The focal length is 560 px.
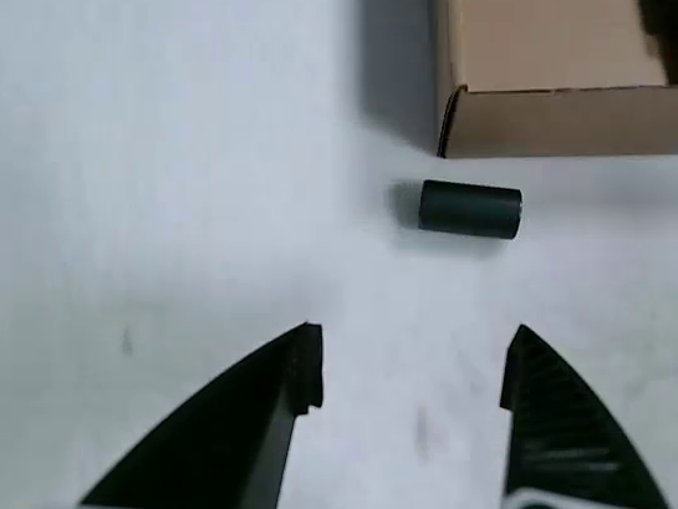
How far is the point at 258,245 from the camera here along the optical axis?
0.212 m

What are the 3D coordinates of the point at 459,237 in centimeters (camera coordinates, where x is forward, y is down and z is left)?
(20.8, -0.6, -4.5)

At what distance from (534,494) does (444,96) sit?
0.481ft

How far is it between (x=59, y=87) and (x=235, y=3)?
8.1 cm

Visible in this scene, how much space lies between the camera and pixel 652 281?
0.653 feet

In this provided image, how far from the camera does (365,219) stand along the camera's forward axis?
21.2cm

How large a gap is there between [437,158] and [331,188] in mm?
43

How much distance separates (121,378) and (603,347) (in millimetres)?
170

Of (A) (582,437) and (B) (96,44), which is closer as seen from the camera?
(A) (582,437)

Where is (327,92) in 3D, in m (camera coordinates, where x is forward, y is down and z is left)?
(0.228, -0.065, 0.004)

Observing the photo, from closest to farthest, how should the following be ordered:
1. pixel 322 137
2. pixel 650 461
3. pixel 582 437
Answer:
pixel 582 437, pixel 650 461, pixel 322 137

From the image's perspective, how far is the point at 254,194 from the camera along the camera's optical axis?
218 millimetres

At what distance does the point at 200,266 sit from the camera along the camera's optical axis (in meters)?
0.211

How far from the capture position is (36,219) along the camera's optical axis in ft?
0.725

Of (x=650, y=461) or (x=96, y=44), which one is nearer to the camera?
(x=650, y=461)

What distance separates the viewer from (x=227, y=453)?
9.2 centimetres

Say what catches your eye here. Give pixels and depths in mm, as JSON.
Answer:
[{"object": "loose sleeve", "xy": [469, 208], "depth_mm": 197}]

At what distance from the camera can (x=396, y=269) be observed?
0.676ft
